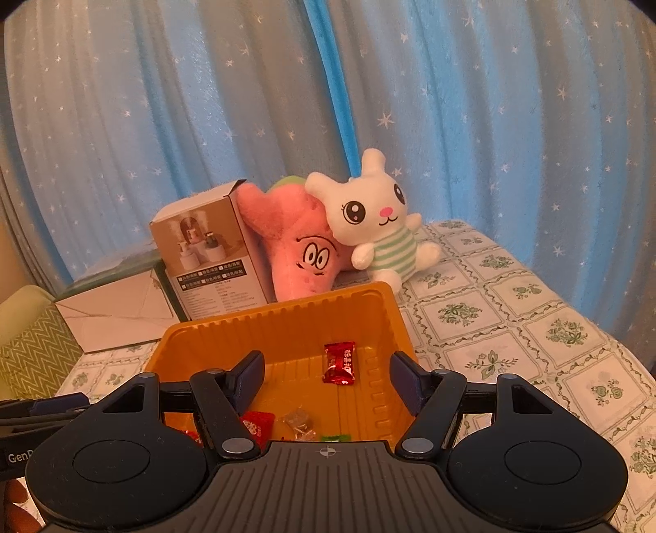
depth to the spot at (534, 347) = 0.267 m
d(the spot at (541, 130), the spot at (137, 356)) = 0.905 m
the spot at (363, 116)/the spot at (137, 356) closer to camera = the spot at (137, 356)
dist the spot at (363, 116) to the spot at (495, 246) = 0.329 m
